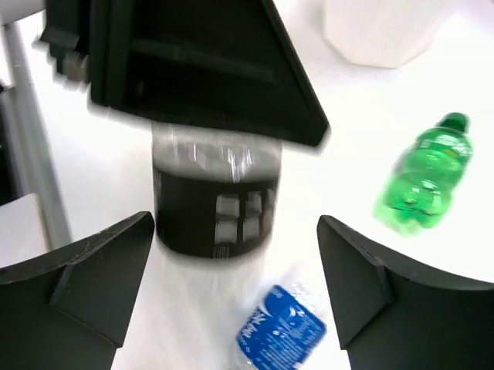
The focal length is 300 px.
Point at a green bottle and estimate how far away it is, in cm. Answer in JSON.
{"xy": [415, 200], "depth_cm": 30.4}
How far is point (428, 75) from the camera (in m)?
0.430
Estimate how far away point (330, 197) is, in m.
0.377
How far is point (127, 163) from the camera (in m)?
0.422
